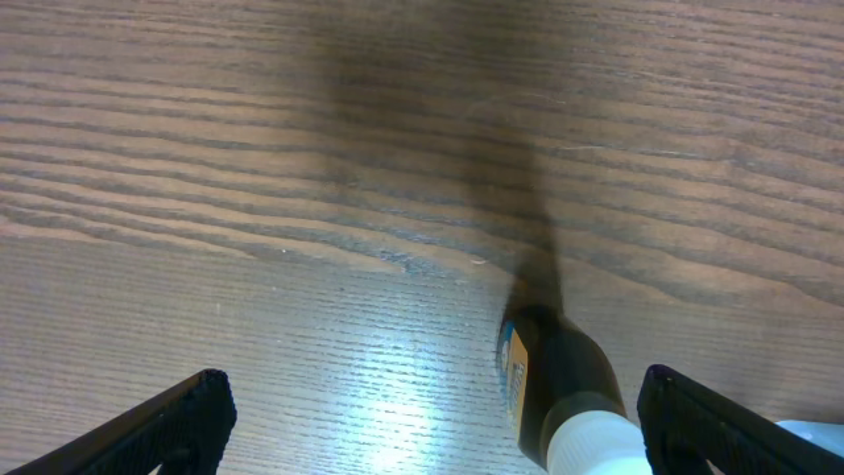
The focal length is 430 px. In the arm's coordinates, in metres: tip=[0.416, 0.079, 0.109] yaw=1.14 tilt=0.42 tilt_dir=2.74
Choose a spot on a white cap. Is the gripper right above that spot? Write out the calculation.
White cap: at (596, 447)
Where the gripper would land: (426, 296)
Gap right in the picture ≈ 0.045 m
Gap up in the picture ≈ -0.020 m
Picture right, in the arm's axes = (cos(yaw), sin(yaw)) = (cos(1.14), sin(1.14)) = (0.418, 0.909)
Picture up, in the arm's axes = (-sin(yaw), cos(yaw)) = (-0.909, 0.418)
Move = gap right × picture right + gap up × picture up = 0.045 × (0.418, 0.909) + (-0.020) × (-0.909, 0.418) = (0.037, 0.033) m
Target = tip + move = (0.416, 0.079) + (0.037, 0.033) = (0.453, 0.112) m
Distance to move = √(0.037² + 0.033²) = 0.050 m
Lined up (within 0.02 m)? 0.050 ≥ 0.02, so no
